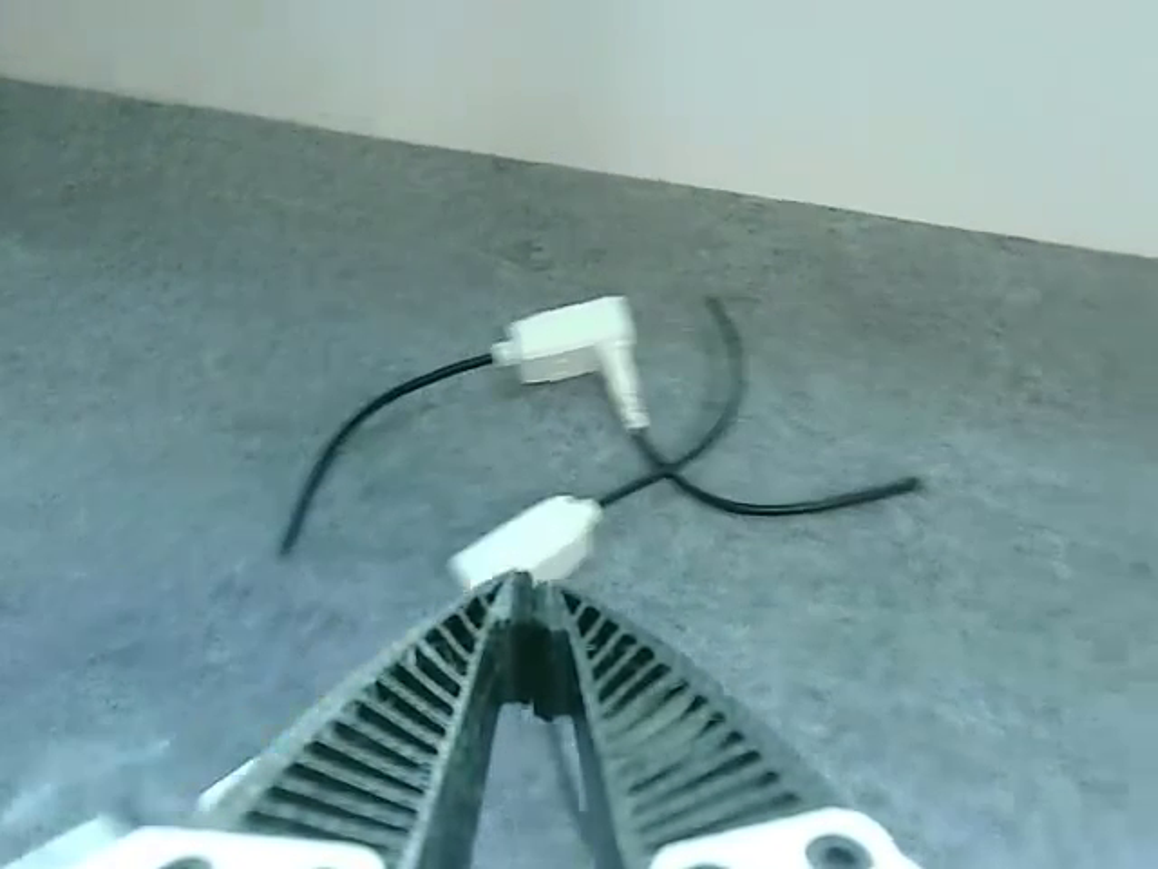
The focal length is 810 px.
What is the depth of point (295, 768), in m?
0.084
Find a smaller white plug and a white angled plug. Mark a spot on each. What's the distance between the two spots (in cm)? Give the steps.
Smaller white plug: pixel (527, 538), depth ≈ 29.9 cm
White angled plug: pixel (565, 344), depth ≈ 35.0 cm
Gap in the image plane ≈ 7.8 cm
Depth gap = 35.0 - 29.9 = 5.1 cm
Distance = √(gap in the image plane² + depth gap²) = √(7.8² + 5.1²) = 9.3 cm
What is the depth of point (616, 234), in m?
0.417
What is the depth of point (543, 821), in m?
0.273
